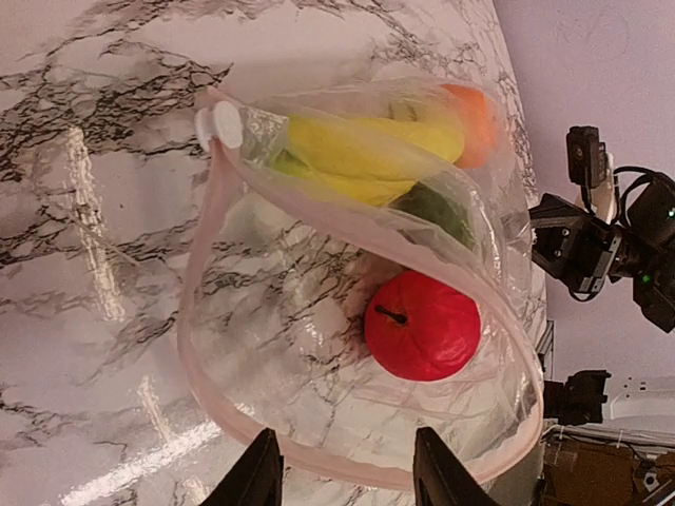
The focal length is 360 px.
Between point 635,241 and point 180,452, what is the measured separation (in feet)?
1.411

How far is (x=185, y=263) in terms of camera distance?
157 mm

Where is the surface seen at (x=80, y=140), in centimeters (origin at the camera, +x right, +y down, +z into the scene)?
(-11.4, -5.2, 11.9)

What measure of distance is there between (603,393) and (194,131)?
2.019 feet

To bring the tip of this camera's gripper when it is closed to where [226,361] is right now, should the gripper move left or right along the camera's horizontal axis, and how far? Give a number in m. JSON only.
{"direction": "left", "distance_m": 0.061}

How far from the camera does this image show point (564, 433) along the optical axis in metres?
0.699

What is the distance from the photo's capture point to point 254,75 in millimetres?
182

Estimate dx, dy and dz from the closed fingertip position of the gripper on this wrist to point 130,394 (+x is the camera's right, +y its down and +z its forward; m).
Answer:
(-0.098, 0.008, 0.041)

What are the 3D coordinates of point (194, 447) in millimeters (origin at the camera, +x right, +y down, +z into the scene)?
(-77, 96, 154)

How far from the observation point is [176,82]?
0.150 metres

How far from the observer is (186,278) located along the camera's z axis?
0.517 feet

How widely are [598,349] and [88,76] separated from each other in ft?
2.896

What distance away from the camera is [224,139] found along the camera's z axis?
0.330 ft

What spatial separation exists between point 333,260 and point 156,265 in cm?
11.2

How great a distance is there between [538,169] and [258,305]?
0.638 meters

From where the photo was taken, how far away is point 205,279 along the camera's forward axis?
165 mm

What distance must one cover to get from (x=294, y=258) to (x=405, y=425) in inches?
7.18

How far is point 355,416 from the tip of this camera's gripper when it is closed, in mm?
157

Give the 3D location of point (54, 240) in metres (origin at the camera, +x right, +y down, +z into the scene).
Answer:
(-0.120, -0.008, 0.113)

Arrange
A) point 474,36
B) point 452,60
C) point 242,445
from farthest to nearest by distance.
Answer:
1. point 474,36
2. point 452,60
3. point 242,445

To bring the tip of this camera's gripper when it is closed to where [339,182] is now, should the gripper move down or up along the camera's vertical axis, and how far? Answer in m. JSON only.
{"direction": "up", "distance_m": 0.090}

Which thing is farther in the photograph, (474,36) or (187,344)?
(474,36)

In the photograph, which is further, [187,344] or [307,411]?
[307,411]

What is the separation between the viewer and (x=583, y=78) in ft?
1.639

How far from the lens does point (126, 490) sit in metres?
0.125

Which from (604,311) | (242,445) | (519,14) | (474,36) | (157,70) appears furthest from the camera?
(604,311)
